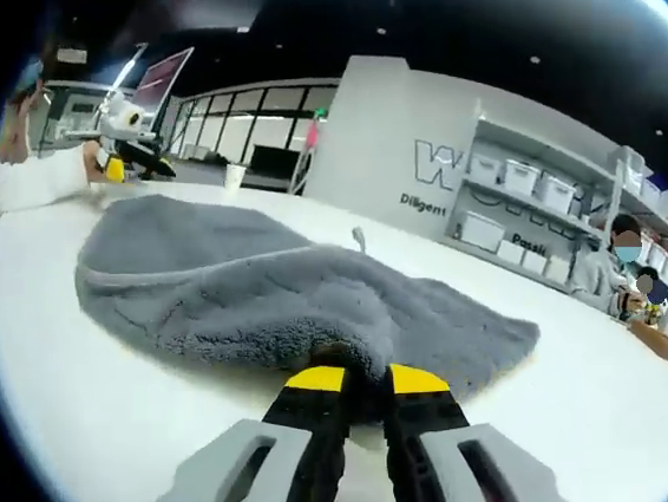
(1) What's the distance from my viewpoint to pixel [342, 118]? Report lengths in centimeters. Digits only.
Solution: 270
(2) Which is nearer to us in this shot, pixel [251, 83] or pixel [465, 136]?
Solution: pixel [465, 136]
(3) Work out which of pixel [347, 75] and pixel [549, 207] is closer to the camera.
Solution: pixel [549, 207]
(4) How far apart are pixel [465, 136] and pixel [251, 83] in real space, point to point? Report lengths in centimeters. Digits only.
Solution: 403
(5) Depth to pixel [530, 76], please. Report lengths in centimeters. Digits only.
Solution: 145
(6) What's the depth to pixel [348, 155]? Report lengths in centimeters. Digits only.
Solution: 277
